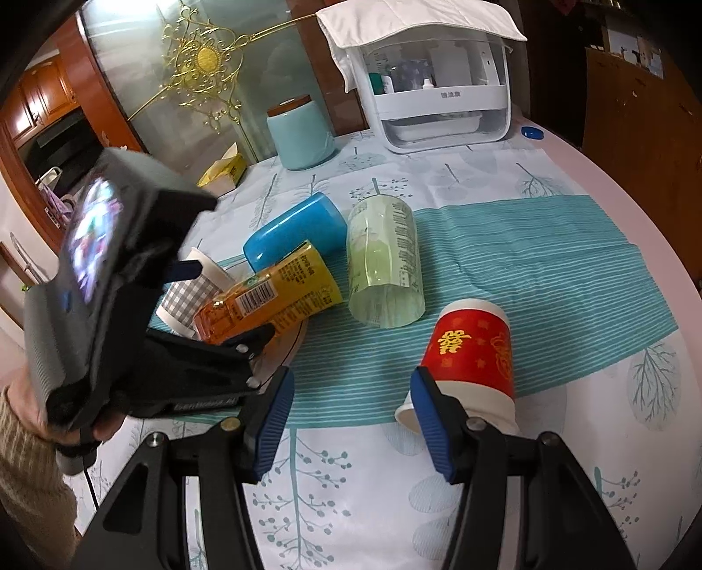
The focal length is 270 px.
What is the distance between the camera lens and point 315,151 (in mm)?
440

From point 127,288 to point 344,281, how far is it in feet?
0.684

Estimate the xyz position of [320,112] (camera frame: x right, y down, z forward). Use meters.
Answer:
(-0.058, -0.355, 0.411)

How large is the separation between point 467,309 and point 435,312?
0.065 meters

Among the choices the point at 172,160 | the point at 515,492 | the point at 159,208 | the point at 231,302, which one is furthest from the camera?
the point at 172,160

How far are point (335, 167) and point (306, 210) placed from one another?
0.236 meters

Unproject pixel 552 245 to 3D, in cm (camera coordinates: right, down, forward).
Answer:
(21.3, -6.0, 22.3)

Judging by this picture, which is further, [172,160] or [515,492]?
[172,160]

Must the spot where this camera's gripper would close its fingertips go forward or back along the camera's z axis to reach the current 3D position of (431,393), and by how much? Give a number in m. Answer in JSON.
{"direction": "back", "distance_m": 0.030}

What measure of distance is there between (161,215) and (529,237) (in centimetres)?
30.7

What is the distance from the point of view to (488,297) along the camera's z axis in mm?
213

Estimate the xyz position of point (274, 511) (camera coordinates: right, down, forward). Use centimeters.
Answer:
(-5.9, 15.9, 15.2)

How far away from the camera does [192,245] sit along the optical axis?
419 millimetres

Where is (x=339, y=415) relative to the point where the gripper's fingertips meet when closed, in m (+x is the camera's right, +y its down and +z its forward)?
(-0.011, 0.048, 0.061)

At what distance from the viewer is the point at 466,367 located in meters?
0.126

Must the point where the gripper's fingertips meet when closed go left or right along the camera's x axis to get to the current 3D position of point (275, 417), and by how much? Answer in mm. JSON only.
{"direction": "left", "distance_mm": 30}

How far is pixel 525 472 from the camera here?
62 mm

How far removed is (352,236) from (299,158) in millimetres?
328

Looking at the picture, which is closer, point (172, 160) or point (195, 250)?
point (195, 250)

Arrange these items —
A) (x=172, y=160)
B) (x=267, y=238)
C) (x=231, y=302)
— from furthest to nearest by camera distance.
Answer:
(x=172, y=160) → (x=267, y=238) → (x=231, y=302)

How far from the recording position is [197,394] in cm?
11.0

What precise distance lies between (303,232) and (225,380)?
0.166 m

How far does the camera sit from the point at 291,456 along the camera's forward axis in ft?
0.585

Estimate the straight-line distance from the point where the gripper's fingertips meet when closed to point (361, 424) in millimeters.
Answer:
75

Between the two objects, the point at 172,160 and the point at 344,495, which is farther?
the point at 172,160

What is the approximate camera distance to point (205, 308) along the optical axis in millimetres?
205

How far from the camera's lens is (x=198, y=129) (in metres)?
0.524
